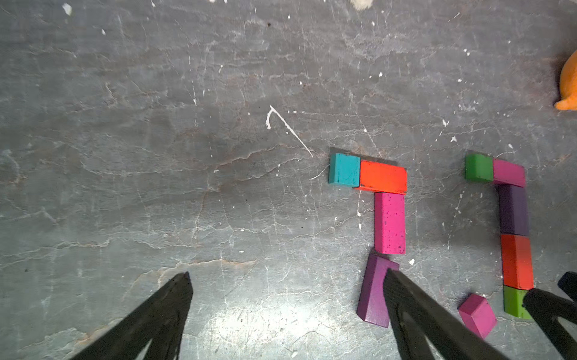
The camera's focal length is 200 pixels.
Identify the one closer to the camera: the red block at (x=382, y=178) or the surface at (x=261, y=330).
the surface at (x=261, y=330)
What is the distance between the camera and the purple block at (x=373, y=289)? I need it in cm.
around 20.5 cm
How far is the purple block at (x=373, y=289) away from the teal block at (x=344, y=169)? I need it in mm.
around 118 mm
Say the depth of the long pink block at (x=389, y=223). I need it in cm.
around 21.8 cm
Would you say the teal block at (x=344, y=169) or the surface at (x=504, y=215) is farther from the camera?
the surface at (x=504, y=215)
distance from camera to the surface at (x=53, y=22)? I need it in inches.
around 7.2 in
